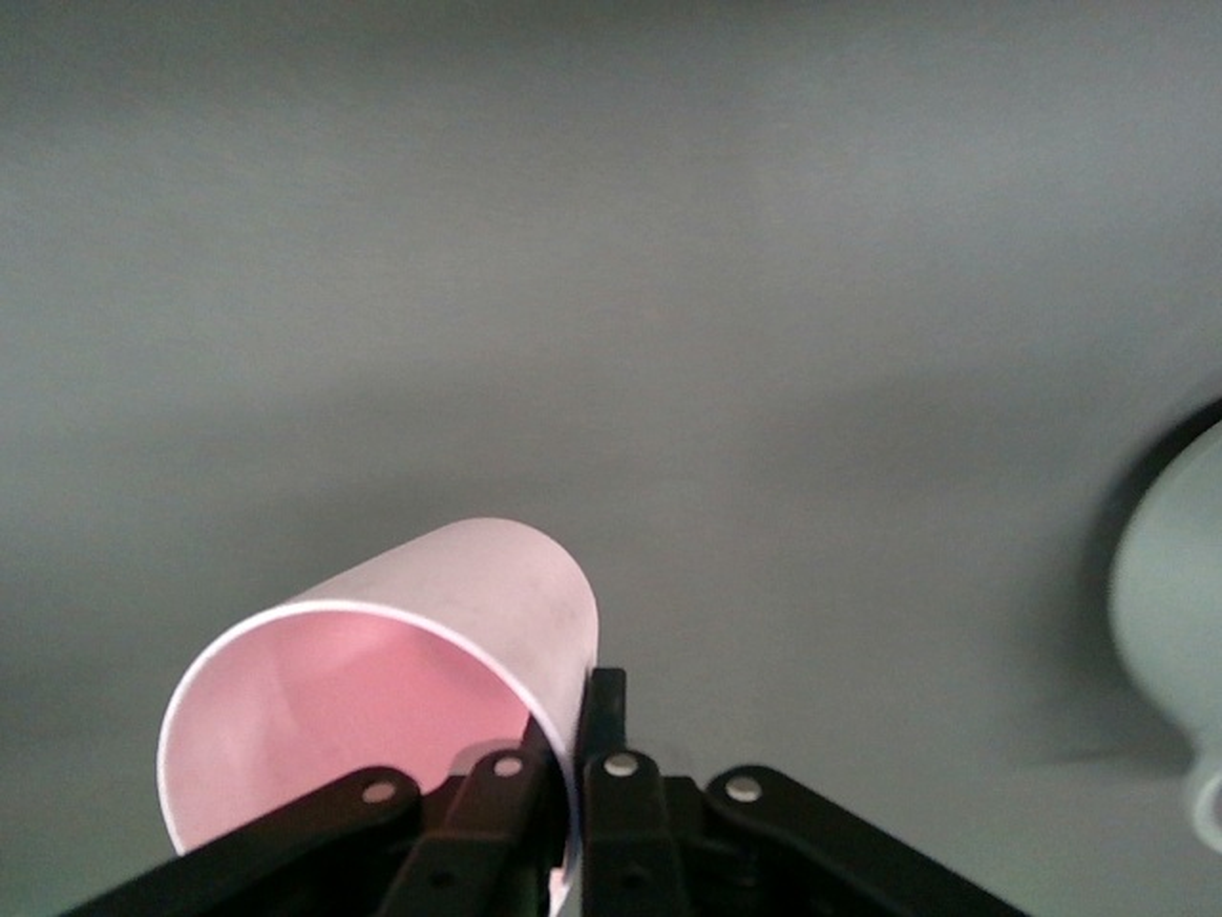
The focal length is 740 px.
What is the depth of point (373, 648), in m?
0.193
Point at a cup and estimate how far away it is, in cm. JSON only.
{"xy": [413, 663], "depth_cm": 20.2}
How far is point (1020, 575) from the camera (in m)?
0.468
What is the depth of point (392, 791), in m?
0.113
